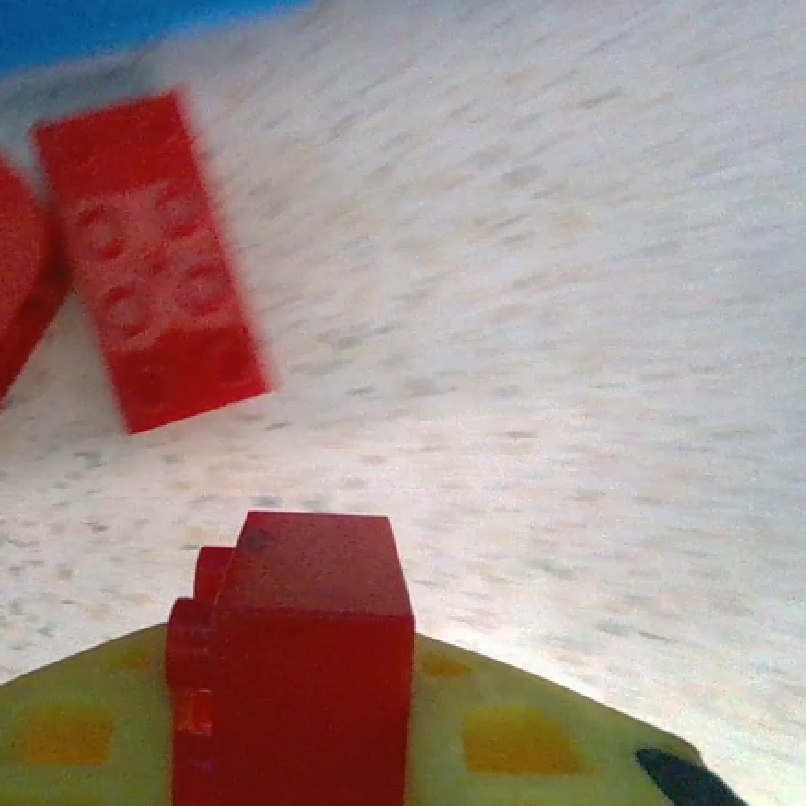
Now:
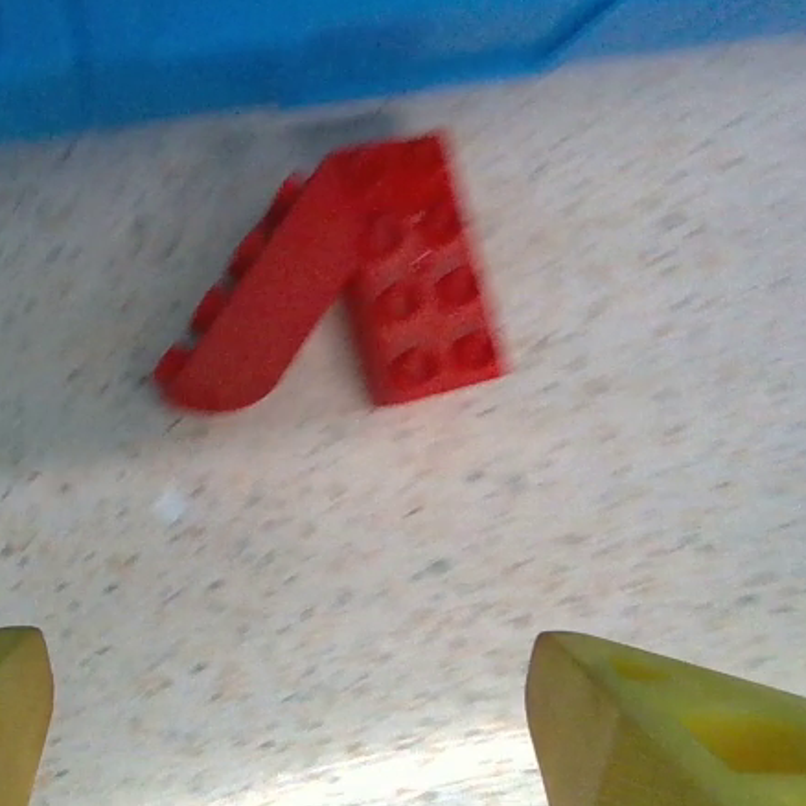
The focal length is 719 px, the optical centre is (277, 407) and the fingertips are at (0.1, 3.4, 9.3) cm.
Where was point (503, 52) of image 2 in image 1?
out of view
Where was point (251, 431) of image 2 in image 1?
out of view
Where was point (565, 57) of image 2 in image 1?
out of view
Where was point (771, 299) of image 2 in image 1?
[651, 266]
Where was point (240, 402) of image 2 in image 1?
out of view
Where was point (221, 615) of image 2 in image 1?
out of view
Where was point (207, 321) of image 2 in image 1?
out of view
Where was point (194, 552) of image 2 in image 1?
out of view
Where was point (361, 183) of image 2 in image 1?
[66, 165]
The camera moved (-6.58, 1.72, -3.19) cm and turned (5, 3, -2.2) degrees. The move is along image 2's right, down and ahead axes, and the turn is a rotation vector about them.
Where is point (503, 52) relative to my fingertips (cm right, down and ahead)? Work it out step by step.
In image 1: out of view, so can't triangulate
Estimated depth ≈ 16.3 cm
Right of the camera = (x - centre x) * depth / focal length = (503 - 277) * 16.3 / 719 = 5.1 cm
Down from the camera = (y - centre y) * depth / focal length = (52 - 407) * 16.3 / 719 = -8.0 cm
From the fingertips = (right, down, depth) - fingertips = (5.1, -8.0, 16.3) - (0.1, 3.4, 9.3) = (5.0, -11.4, 7.0) cm
Between the fingers? no
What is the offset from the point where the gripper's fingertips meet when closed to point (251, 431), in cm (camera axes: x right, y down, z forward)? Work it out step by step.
In image 1: out of view, so can't triangulate
Estimated depth ≈ 18.4 cm
Right of the camera = (x - centre x) * depth / focal length = (251 - 277) * 18.4 / 719 = -0.7 cm
Down from the camera = (y - centre y) * depth / focal length = (431 - 407) * 18.4 / 719 = 0.6 cm
From the fingertips = (right, down, depth) - fingertips = (-0.7, 0.6, 18.4) - (0.1, 3.4, 9.3) = (-0.8, -2.8, 9.1) cm
Between the fingers? no
